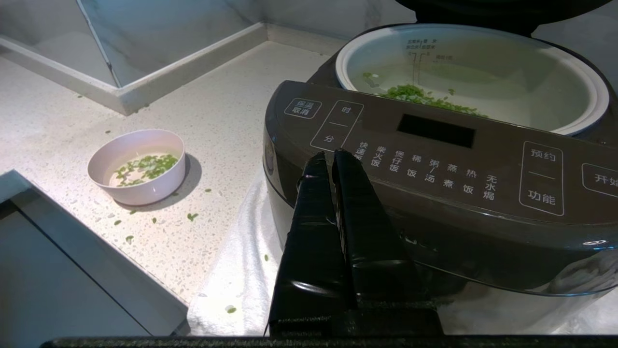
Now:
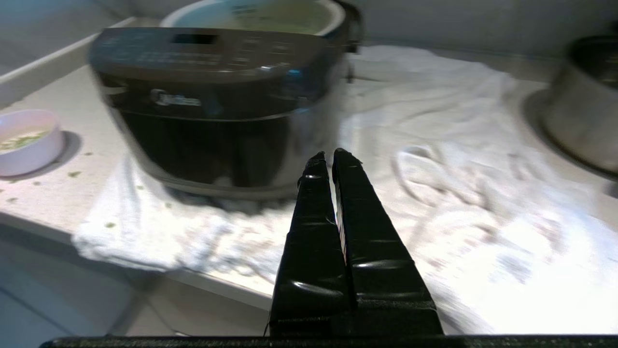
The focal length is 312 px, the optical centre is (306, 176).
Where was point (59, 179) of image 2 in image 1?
[176, 219]
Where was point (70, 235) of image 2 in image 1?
[186, 308]
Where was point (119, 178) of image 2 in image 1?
[243, 238]
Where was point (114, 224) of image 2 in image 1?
[235, 309]
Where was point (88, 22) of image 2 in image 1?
[220, 26]
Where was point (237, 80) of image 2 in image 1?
[534, 239]
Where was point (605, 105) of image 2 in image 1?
out of view
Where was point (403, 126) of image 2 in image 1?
out of view
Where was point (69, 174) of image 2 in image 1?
[188, 215]
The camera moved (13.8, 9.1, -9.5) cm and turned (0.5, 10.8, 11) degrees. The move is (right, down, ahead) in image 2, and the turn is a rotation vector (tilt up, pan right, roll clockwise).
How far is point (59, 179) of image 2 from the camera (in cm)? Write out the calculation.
Match in image 1: (176, 219)
Lens distortion: small
Corrected for the turn = (176, 219) rotated by (-0.5, -10.8, -11) degrees = (113, 259)
Parallax in y = 259 − 179 = 80 px
Pixels from centre = 259 − 176 = 83 px
Depth = (focal length × move down − pixels from centre × move ahead) / parallax = (312 × 9.1 − 83 × (-9.5)) / 80 = (2839.2 − (-788.5)) / 80 = 3627.7 / 80 = 45.3 cm
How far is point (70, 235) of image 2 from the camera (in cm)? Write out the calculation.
Match in image 1: (186, 308)
Lens distortion: small
Corrected for the turn = (186, 308) rotated by (-0.5, -10.8, -11) degrees = (144, 352)
Parallax in y = 352 − 235 = 117 px
Pixels from centre = 352 − 176 = 176 px
Depth = (focal length × move down − pixels from centre × move ahead) / parallax = (312 × 9.1 − 176 × (-9.5)) / 117 = (2839.2 − (-1672)) / 117 = 4511.2 / 117 = 38.6 cm
